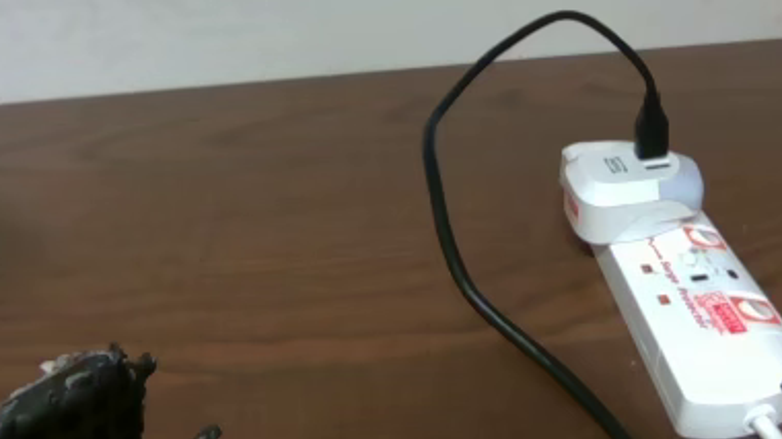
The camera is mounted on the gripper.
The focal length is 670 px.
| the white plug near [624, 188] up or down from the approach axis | Down |
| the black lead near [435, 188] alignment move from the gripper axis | Left by 17 mm / down by 130 mm |
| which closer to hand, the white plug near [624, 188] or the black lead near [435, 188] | The white plug |
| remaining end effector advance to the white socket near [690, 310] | 181 mm |
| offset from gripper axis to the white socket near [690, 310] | Right by 106 mm / down by 118 mm |
